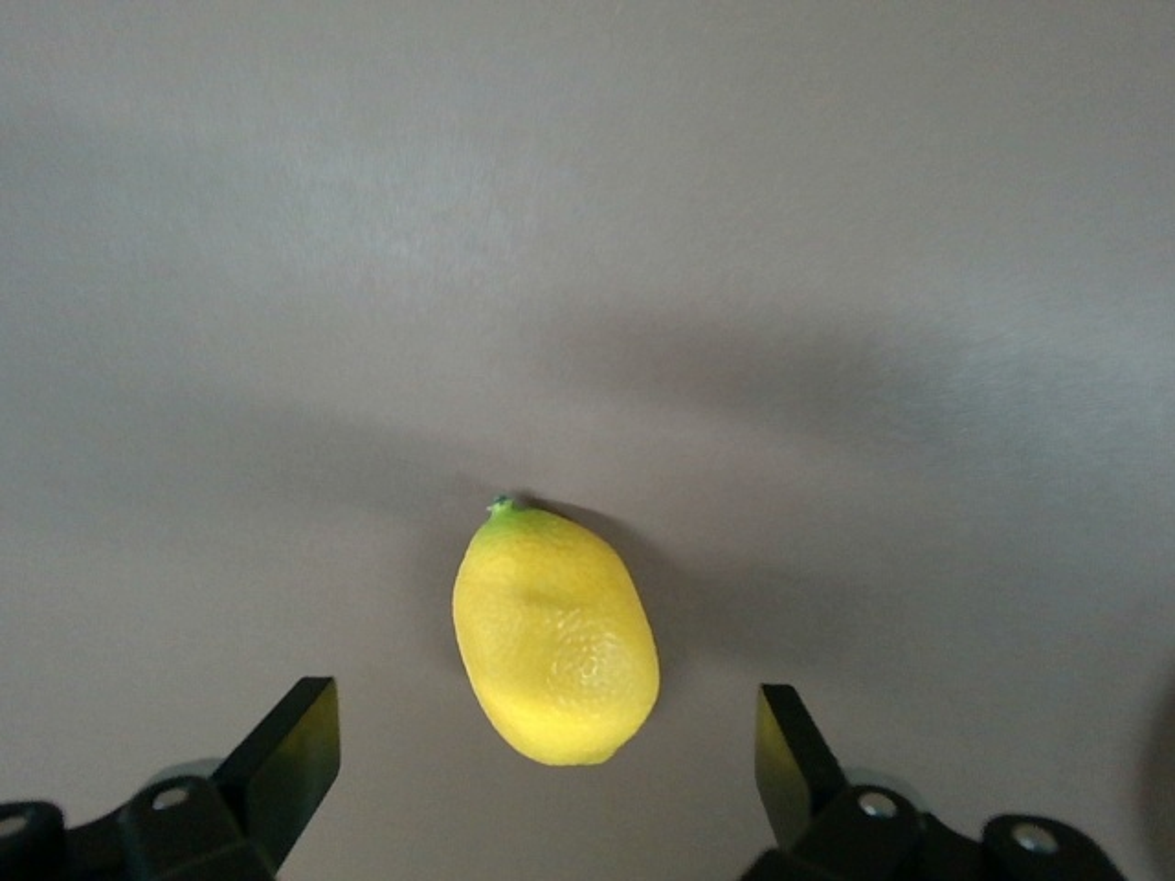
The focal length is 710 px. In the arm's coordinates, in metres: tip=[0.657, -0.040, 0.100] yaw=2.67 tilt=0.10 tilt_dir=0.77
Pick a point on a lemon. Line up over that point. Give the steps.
Lemon: pixel (555, 637)
Spot straight below the gripper: (563, 627)
Gap right in the picture ≈ -0.002 m
Gap up in the picture ≈ -0.003 m
Picture right, in the arm's axes = (cos(yaw), sin(yaw)) = (cos(2.67), sin(2.67)) = (-0.891, 0.454)
Picture up, in the arm's axes = (-sin(yaw), cos(yaw)) = (-0.454, -0.891)
Move = gap right × picture right + gap up × picture up = -0.002 × (-0.891, 0.454) + (-0.003) × (-0.454, -0.891) = (0.003, 0.002) m
New position = tip + move = (0.657, -0.040) + (0.003, 0.002) = (0.660, -0.038) m
Distance to move = √(0.003² + 0.002²) = 0.004 m
Lined up already (within 0.02 m)? 0.004 < 0.02, so yes
